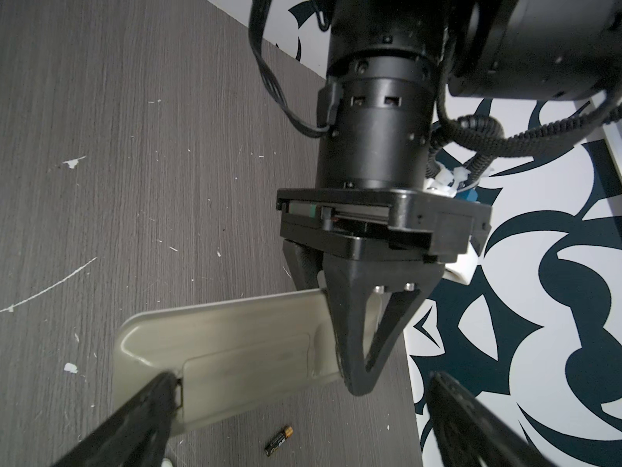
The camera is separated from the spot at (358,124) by 118 mm.
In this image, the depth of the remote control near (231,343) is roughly 106 mm.
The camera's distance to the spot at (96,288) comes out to 260 mm.
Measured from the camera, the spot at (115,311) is 266 mm away.
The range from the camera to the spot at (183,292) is 315 mm.
